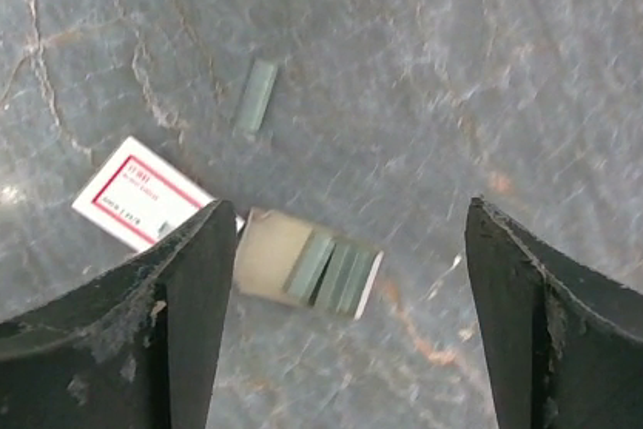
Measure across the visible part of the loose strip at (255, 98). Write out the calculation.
Actual size: about 3.9 cm
Edge pixels: (245, 133), (267, 59)
Size in the image = sqrt((267 - 245)^2 + (133 - 59)^2) = 77 px
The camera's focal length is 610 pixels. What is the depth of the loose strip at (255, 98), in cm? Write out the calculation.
Distance from the camera = focal length * actual size / size in the image = 610 * 3.9 / 77 = 30.9 cm
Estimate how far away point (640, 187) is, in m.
0.447
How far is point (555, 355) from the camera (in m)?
0.086
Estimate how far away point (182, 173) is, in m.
0.290
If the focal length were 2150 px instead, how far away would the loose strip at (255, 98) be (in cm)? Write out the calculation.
Distance from the camera = focal length * actual size / size in the image = 2150 * 3.9 / 77 = 108.9 cm
